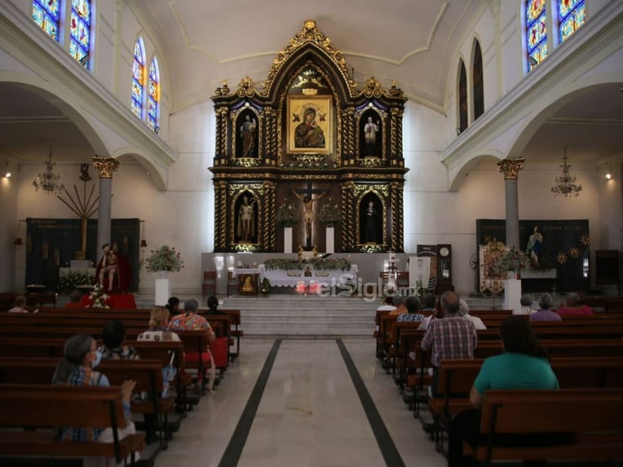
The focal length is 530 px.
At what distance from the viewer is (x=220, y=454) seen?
4.79 metres

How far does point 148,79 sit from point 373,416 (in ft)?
51.7

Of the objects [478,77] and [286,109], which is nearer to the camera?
[478,77]

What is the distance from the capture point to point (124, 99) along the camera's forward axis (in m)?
15.5

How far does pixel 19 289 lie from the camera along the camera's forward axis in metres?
19.6

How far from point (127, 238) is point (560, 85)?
15.7 m

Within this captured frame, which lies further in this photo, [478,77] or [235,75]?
[235,75]

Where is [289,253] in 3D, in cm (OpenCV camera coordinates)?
(-83, 75, 1989)

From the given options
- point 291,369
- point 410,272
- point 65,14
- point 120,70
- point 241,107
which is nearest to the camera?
point 291,369

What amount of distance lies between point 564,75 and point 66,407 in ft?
37.0

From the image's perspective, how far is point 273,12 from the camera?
63.8 ft

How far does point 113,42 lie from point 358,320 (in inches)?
403

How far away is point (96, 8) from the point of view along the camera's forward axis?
1374 cm

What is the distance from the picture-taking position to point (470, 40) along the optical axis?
1755 centimetres

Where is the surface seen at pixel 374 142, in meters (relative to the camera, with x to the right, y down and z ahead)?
(2.56, -3.71, 21.42)

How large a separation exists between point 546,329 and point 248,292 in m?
11.9

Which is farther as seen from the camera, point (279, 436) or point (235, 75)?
point (235, 75)

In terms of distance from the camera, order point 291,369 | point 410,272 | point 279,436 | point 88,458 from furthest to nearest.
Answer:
1. point 410,272
2. point 291,369
3. point 279,436
4. point 88,458

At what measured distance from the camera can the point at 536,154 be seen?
1907cm

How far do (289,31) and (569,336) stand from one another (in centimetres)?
1758

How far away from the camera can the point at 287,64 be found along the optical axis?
2106 cm

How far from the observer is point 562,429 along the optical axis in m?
3.14

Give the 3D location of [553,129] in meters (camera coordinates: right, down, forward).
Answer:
(7.16, -3.08, 15.57)
